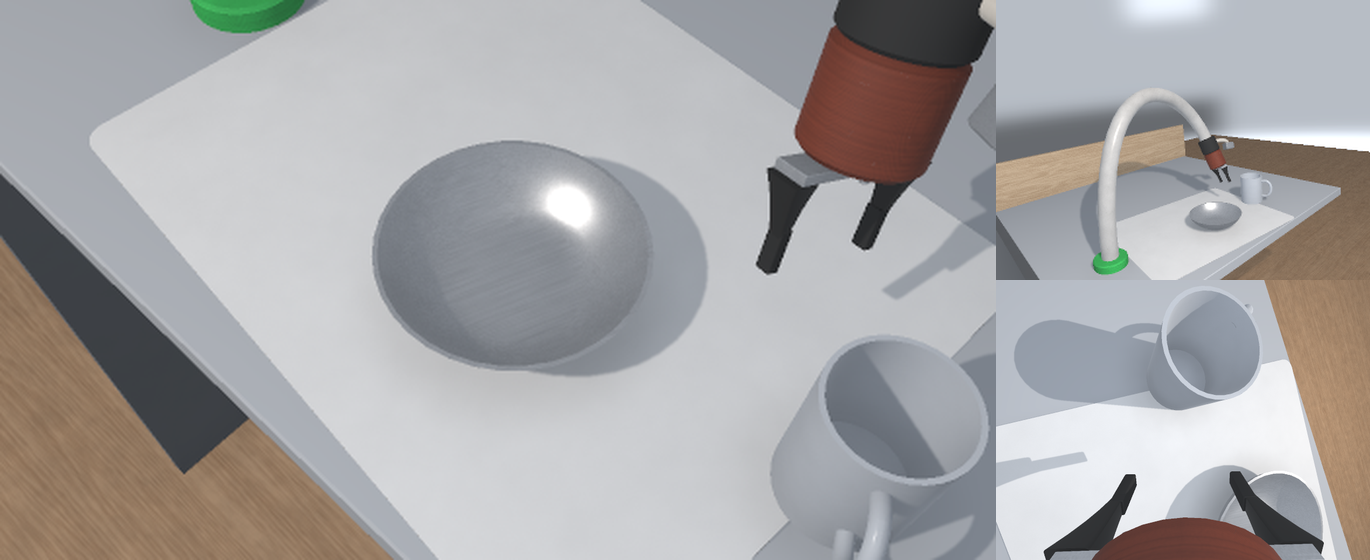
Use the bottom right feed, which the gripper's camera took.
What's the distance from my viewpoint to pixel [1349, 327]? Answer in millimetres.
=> Approx. 1719 mm
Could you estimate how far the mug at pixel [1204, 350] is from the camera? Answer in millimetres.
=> Approx. 178 mm
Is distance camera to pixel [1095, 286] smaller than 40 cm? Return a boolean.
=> True
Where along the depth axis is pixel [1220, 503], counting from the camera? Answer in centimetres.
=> Approx. 21.3 cm
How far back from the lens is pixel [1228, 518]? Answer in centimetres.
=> Approx. 21.1 cm
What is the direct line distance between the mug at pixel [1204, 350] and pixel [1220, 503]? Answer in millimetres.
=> Approx. 191 mm
